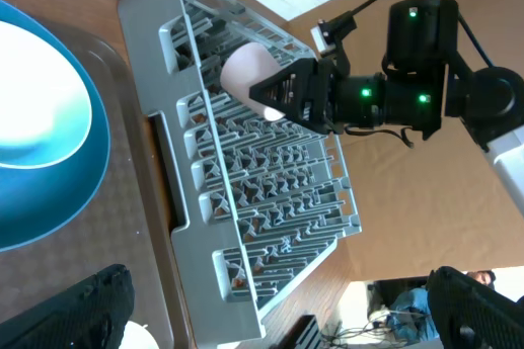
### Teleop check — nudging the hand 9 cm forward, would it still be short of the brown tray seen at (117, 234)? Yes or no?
yes

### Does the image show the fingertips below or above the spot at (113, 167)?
below

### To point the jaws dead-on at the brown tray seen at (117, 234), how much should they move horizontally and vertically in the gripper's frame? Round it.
left by 18 cm, down by 15 cm

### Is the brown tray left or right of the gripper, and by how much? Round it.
left by 18 cm

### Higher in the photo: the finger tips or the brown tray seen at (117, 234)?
the brown tray seen at (117, 234)

